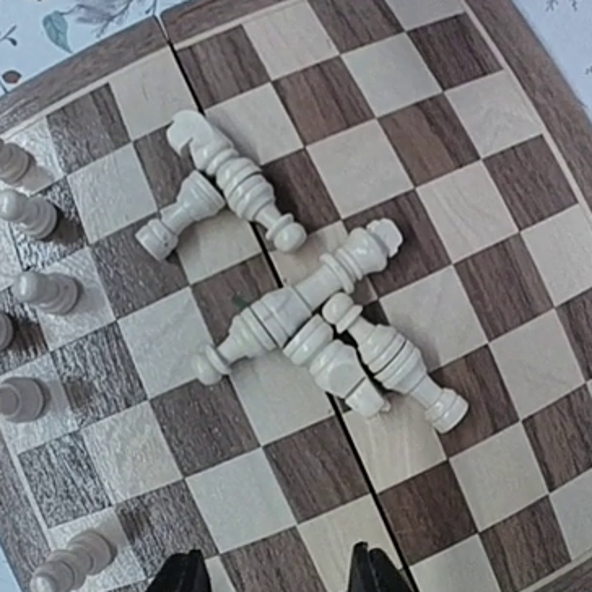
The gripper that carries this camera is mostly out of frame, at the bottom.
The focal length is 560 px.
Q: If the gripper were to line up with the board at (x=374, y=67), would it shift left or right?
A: right
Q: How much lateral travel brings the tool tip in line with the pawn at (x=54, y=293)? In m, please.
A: 0.08 to the left
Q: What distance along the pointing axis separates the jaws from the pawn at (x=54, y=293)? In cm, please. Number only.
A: 11
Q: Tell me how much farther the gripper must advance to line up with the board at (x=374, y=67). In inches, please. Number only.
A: 6
